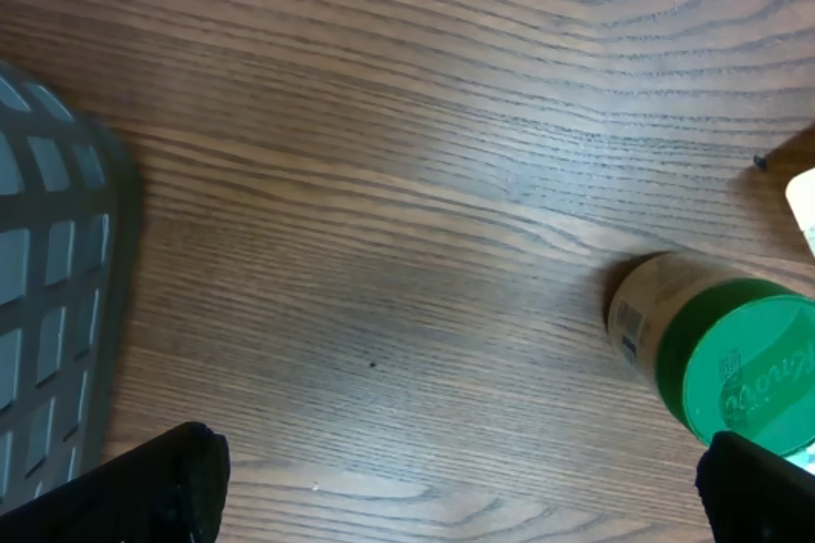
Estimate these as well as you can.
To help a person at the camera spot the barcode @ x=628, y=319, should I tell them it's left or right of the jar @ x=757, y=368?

Left.

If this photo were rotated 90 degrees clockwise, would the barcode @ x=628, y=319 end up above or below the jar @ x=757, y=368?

Above.

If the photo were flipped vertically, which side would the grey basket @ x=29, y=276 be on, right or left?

Left.

